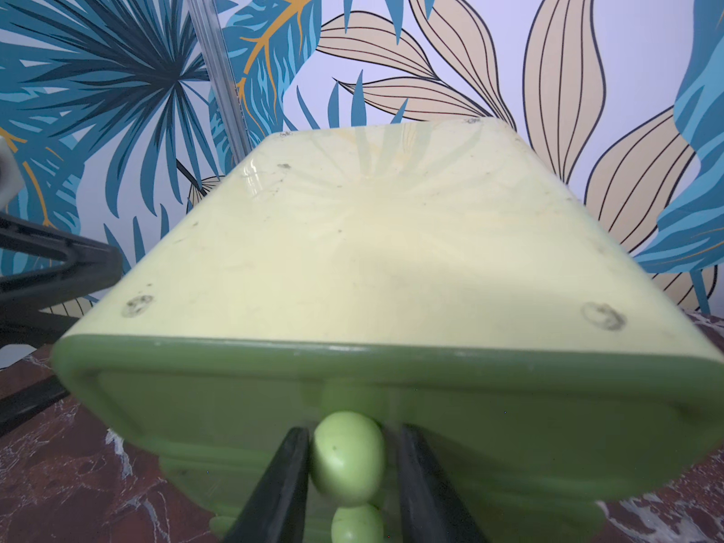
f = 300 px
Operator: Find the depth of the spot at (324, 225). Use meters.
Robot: ~0.127 m
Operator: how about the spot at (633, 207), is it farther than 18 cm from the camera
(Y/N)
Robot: Y
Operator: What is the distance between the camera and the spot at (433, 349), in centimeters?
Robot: ~7.7 cm
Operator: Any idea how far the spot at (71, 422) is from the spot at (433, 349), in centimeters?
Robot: ~43.3 cm
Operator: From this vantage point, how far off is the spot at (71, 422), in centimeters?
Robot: ~32.1 cm
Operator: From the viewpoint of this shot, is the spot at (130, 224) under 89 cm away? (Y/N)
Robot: Y
